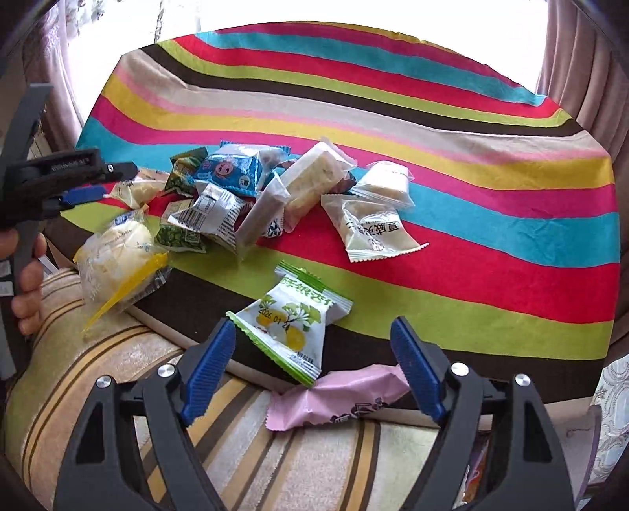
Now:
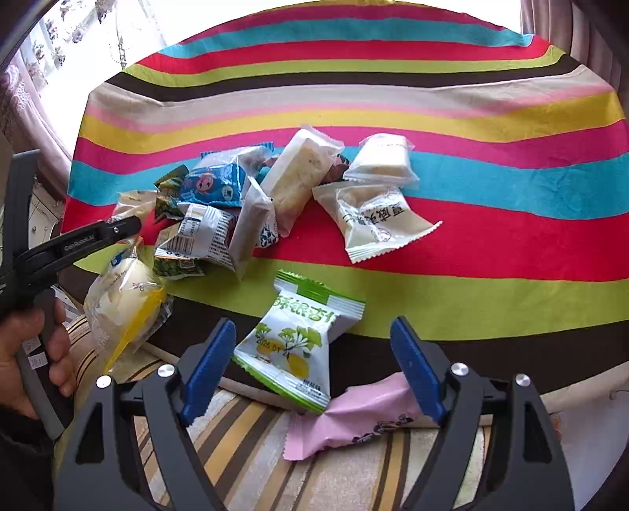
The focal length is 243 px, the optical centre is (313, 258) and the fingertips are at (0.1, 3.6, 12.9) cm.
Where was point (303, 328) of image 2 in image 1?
[306, 306]
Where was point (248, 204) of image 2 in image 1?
[267, 195]
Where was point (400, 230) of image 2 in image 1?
[392, 245]
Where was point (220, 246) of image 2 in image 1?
[229, 227]
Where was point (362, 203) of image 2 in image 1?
[363, 216]
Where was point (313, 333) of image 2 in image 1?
[314, 311]
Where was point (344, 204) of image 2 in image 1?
[348, 214]
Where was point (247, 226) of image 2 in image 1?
[261, 214]
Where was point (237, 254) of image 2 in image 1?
[243, 238]
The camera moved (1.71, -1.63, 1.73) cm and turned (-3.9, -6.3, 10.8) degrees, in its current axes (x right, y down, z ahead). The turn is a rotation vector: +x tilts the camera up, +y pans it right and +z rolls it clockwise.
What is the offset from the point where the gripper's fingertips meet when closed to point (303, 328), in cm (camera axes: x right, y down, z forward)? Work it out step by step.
In image 1: (306, 306)
Lens distortion: small
Without the rotation = (306, 306) rotated by (3.9, 6.3, -10.8) degrees = (340, 287)
Shift in y = 287 - 328 = -41 px
Pixels from centre = 287 - 258 = 29 px
Depth = (focal length × move down - pixels from centre × move ahead) / shift = (243 × (-1.63) - 29 × 1.73) / (-41) = (-396.09 - 50.17) / (-41) = -446.26 / (-41) = 10.9 cm
Right of the camera = (x - centre x) × depth / focal length = (303 - 313) × 10.9 / 243 = -0.4 cm
Down from the camera = (y - centre y) × depth / focal length = (328 - 258) × 10.9 / 243 = 3.1 cm
Offset = (right, down, depth) - fingertips = (-0.4, 3.1, 10.9) - (0.1, 3.6, 12.9) = (-0.5, -0.5, -2.0) cm
Between the fingers? yes
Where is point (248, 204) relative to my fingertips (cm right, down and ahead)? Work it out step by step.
In image 1: (267, 195)
Lens distortion: small
Without the rotation = (267, 195) rotated by (3.9, 6.3, -10.8) degrees = (281, 186)
Shift in x = 281 - 248 = 33 px
Pixels from centre = 281 - 313 = -32 px
Depth = (focal length × move right - pixels from centre × move ahead) / shift = (243 × 1.71 - (-32) × 1.73) / 33 = (415.53 - (-55.36)) / 33 = 470.89 / 33 = 14.3 cm
Right of the camera ≈ -4.0 cm
Down from the camera ≈ -3.3 cm
Offset = (right, down, depth) - fingertips = (-4.0, -3.3, 14.3) - (0.1, 3.6, 12.9) = (-4.1, -6.9, 1.4) cm
Between the fingers? no
